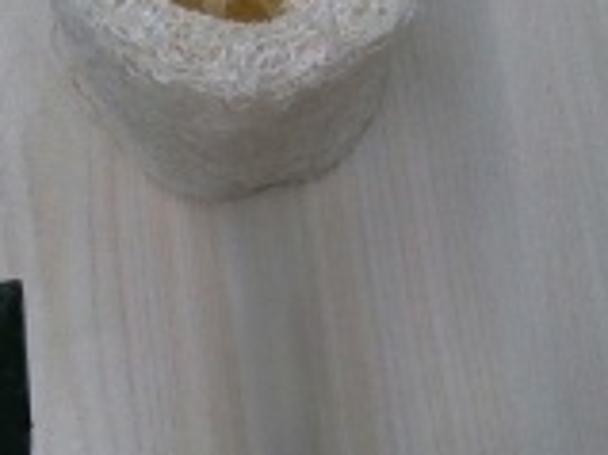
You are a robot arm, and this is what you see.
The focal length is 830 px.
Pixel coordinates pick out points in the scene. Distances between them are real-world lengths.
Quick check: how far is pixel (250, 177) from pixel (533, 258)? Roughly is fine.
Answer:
7 cm
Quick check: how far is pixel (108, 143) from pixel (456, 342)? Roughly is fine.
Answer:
9 cm
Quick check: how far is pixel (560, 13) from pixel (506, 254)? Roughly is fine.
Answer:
6 cm
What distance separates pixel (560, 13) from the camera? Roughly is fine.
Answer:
19 cm
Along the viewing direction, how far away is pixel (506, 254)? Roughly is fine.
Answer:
19 cm
